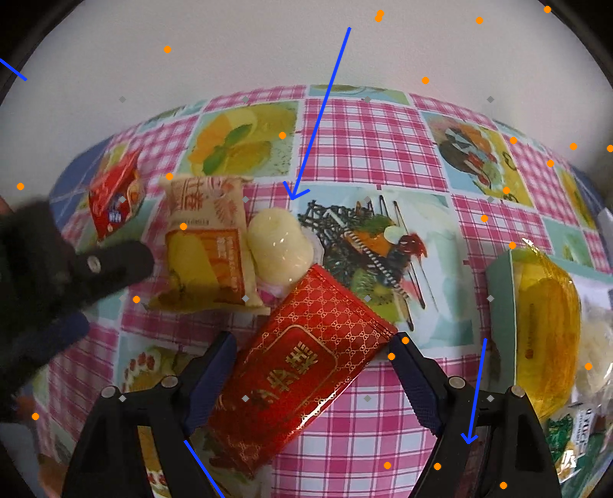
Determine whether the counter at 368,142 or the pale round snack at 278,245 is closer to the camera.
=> The pale round snack is closer to the camera.
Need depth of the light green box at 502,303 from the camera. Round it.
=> About 0.10 m.
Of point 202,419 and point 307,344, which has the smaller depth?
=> Should be point 202,419.
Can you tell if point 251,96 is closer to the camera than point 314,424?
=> no
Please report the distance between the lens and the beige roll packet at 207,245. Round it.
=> About 0.11 m.
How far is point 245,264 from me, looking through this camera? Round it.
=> It's 0.12 m away.
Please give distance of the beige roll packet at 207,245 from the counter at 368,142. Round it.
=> It's about 0.15 m.
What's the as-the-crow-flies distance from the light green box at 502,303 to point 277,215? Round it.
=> About 0.13 m apart.
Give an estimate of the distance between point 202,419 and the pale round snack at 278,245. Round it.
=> Looks like 0.08 m.
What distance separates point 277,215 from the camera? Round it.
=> The depth is 0.11 m.
